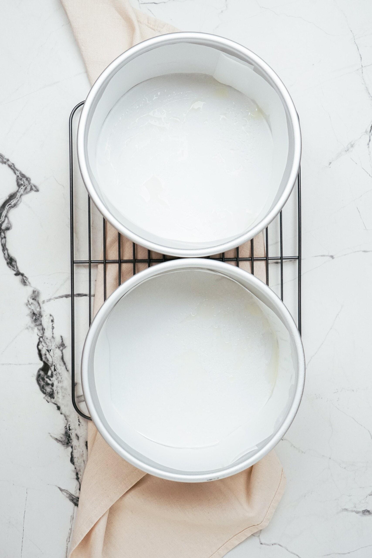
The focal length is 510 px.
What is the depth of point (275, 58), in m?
0.52
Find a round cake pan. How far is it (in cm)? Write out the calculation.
Location: (189, 144)
Opposite edges: (120, 56), (257, 231)
Apparent size = √((257 - 120)² + (231 - 56)²) = 222 px
Actual size ≈ 20.2 cm
Depth = focal length × actual size / apparent size = 510 × 20.2 / 222 = 46.4 cm
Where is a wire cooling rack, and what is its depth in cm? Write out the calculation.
Location: (149, 259)
Opposite edges: (71, 266), (299, 250)
Apparent size = √((299 - 71)² + (266 - 250)²) = 229 px
Actual size ≈ 22.7 cm
Depth = focal length × actual size / apparent size = 510 × 22.7 / 229 = 50.6 cm
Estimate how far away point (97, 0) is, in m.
0.50
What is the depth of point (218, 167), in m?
0.47
